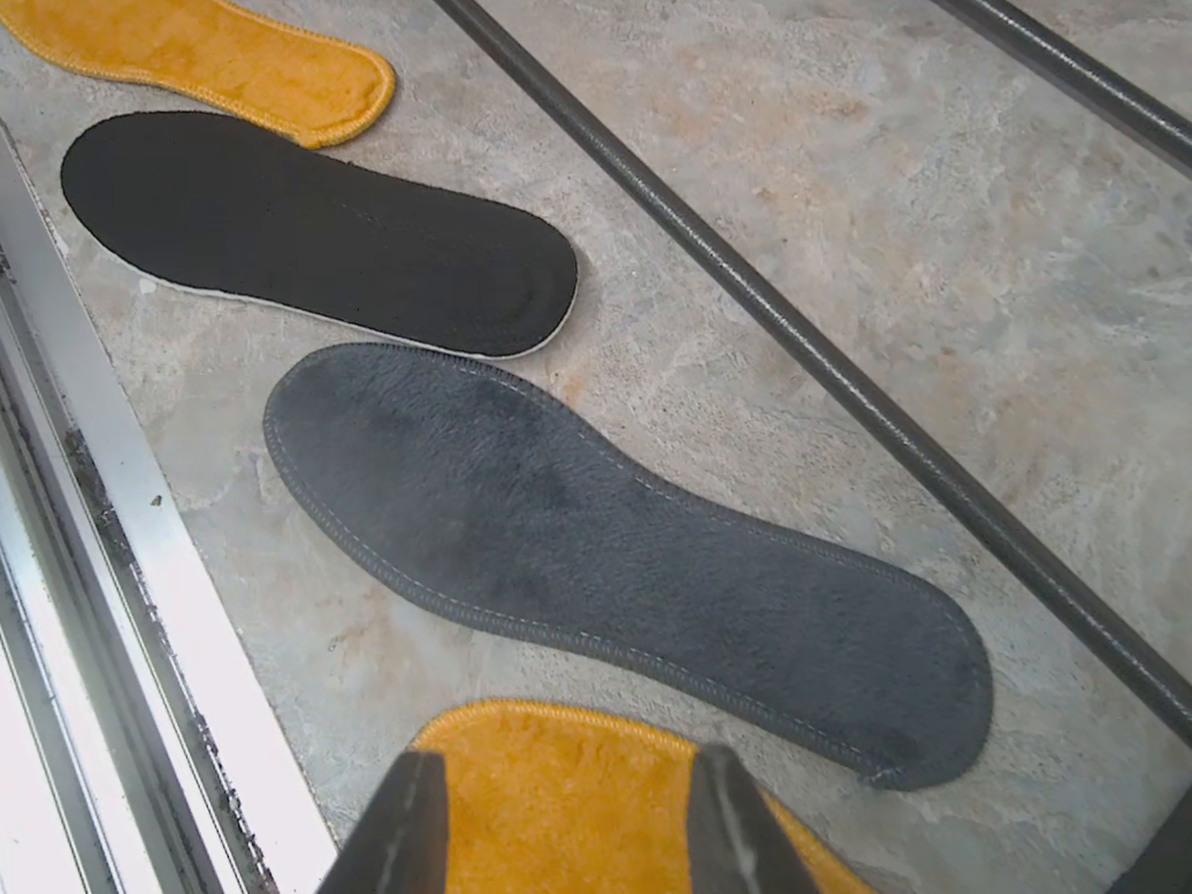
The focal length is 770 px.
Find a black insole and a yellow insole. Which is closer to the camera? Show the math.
Black insole: at (198, 195), depth ≈ 33.6 cm
Yellow insole: at (106, 7), depth ≈ 39.5 cm
Compare the depths: 33.6 < 39.5
Closer to the camera: black insole
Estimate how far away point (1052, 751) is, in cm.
24.1
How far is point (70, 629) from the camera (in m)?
0.263
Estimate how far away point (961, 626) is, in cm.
25.2
